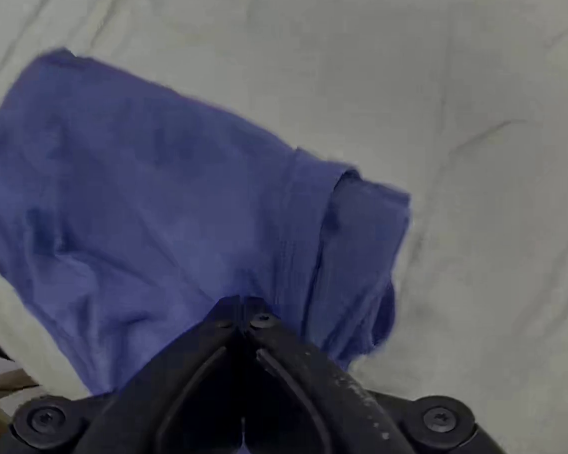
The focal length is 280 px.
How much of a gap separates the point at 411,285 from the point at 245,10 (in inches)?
8.46

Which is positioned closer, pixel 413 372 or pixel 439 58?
pixel 413 372

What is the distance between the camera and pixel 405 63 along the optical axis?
0.16 m

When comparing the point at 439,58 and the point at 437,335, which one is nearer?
the point at 437,335

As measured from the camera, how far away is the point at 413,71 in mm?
163

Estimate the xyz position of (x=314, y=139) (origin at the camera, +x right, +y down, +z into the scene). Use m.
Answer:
(0.018, -0.049, 0.156)

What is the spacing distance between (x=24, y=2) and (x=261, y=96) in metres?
0.36

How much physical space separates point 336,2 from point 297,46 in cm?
6.0

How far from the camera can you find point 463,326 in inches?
5.74

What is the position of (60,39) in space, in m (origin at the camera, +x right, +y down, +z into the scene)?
(-0.201, -0.163, 0.161)

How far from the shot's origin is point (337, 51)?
163 mm

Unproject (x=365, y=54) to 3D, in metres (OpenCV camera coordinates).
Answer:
(0.059, -0.114, 0.164)

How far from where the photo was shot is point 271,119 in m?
0.16

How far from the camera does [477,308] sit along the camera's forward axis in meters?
0.15

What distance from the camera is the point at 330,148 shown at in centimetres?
15.6

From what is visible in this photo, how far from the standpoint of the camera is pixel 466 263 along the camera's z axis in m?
0.15

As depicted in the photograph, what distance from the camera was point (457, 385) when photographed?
142 millimetres

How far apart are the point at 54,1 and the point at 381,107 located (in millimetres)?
350

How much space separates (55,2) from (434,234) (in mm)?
407

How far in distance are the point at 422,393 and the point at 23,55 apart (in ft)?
1.39
